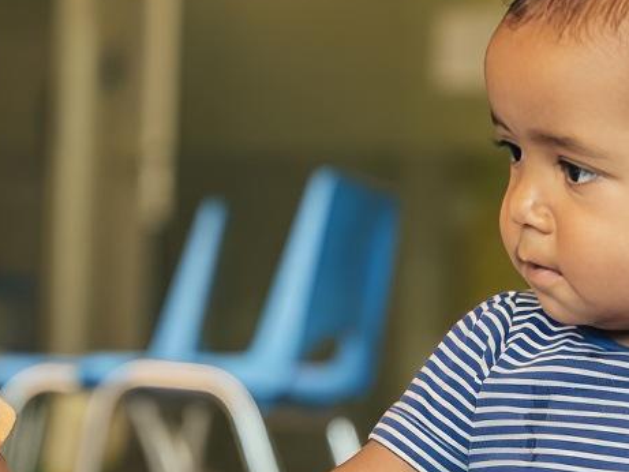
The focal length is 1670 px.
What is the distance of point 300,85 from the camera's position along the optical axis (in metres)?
5.58

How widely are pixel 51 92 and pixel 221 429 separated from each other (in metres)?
1.28

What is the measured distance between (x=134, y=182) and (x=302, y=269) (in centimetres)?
271

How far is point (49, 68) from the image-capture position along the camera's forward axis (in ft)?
16.9

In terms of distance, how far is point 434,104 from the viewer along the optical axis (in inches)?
216

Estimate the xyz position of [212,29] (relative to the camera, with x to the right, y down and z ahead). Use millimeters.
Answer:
(-348, -702, 5666)

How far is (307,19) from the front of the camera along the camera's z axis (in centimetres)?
559

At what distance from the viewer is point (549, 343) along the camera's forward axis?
919 millimetres

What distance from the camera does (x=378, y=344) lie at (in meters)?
3.08

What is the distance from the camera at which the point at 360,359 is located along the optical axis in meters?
2.98

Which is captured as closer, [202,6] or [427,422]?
[427,422]

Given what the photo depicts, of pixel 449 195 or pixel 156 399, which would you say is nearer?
pixel 156 399

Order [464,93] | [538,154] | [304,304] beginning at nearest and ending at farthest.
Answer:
[538,154] < [304,304] < [464,93]

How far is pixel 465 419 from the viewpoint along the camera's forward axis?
0.93m

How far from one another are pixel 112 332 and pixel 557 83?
471 cm

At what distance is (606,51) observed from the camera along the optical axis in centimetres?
84

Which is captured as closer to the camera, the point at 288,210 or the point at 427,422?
the point at 427,422

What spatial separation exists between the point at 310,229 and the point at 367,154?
8.98ft

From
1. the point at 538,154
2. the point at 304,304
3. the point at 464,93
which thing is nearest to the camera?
the point at 538,154

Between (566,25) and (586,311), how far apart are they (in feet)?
0.49

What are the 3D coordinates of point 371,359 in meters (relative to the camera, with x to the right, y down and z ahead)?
(0.10, 0.22, 3.00)

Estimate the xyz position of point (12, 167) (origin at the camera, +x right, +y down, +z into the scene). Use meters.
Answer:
(-0.91, -0.21, 5.04)

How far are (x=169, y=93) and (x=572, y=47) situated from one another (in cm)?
471
